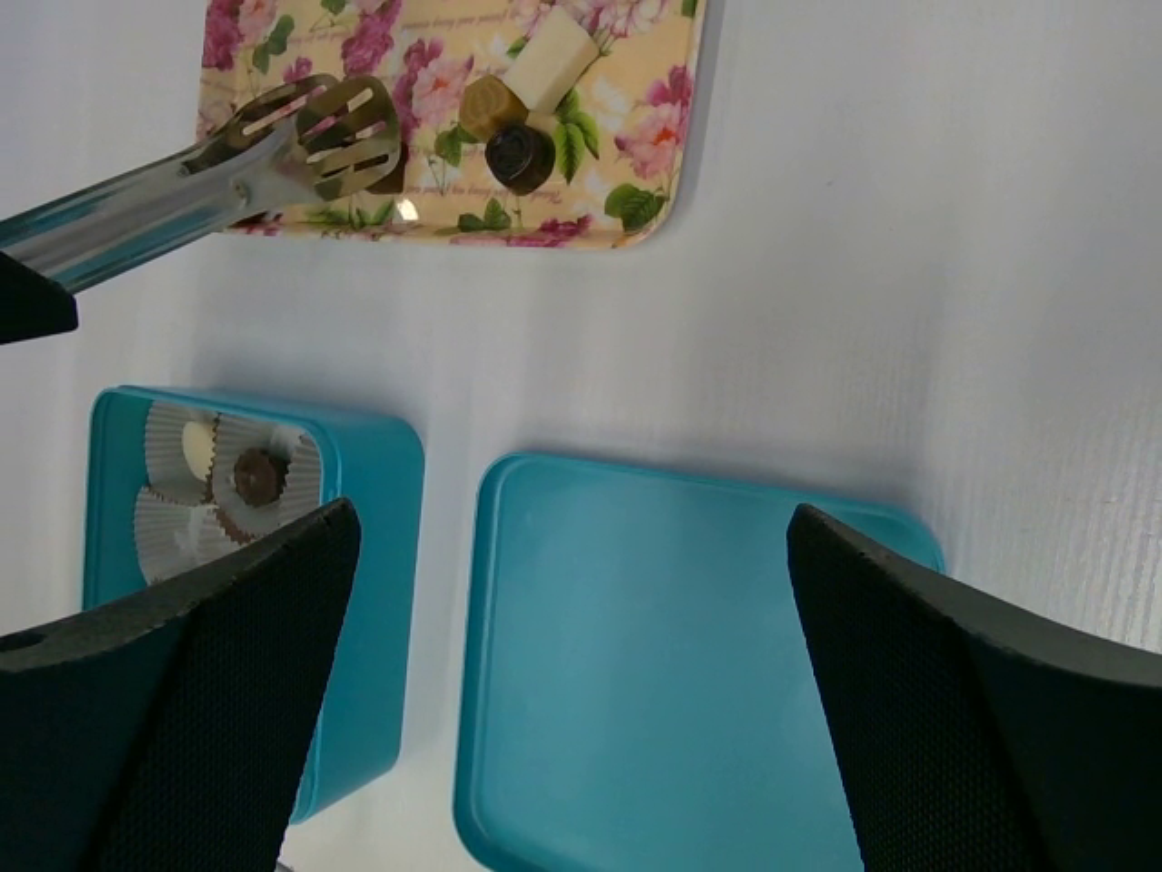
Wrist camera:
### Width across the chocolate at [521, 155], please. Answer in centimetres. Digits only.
3

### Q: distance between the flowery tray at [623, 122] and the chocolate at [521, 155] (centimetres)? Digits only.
4

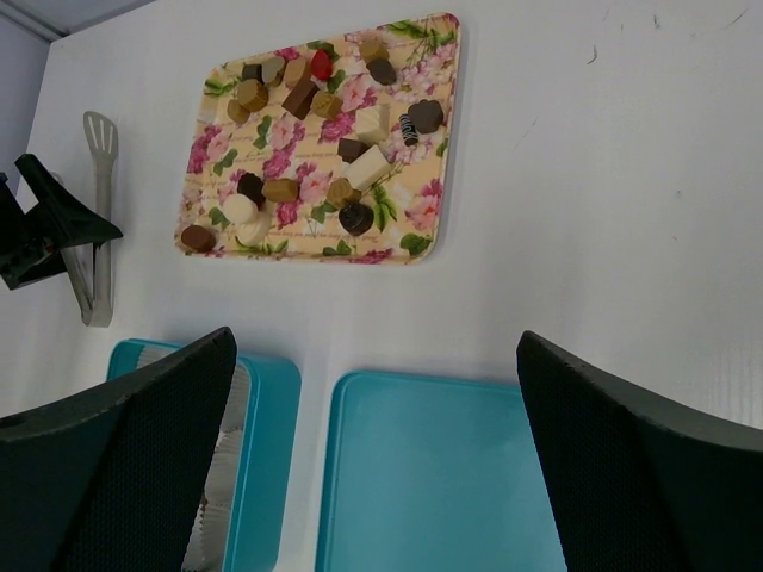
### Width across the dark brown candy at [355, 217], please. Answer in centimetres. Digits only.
3

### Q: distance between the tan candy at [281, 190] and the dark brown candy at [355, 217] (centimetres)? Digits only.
9

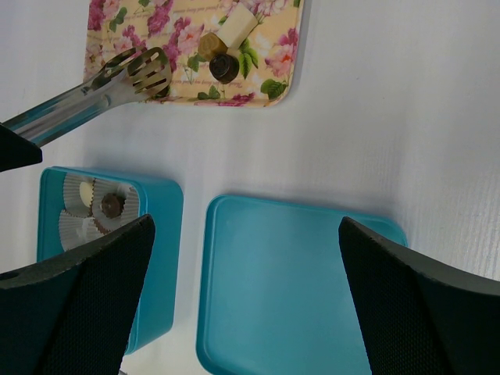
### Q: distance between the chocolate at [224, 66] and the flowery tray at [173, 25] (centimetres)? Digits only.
10

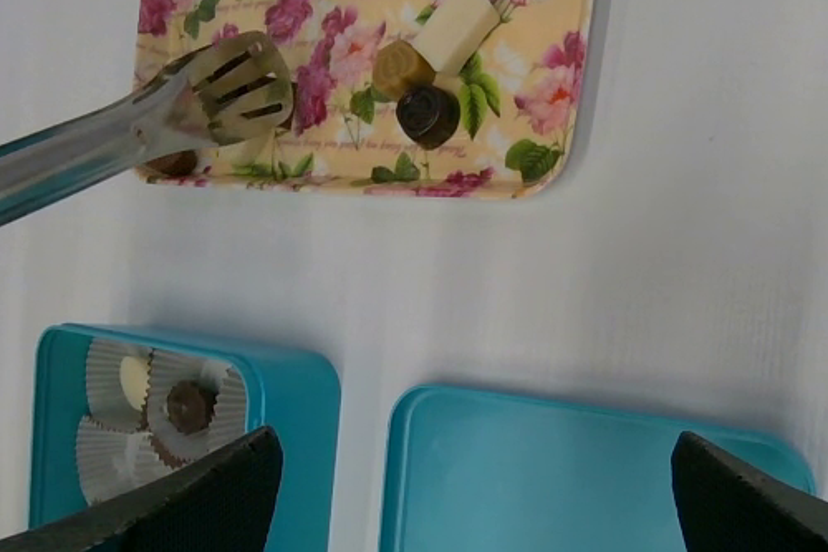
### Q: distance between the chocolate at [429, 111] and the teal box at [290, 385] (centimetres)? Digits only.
14

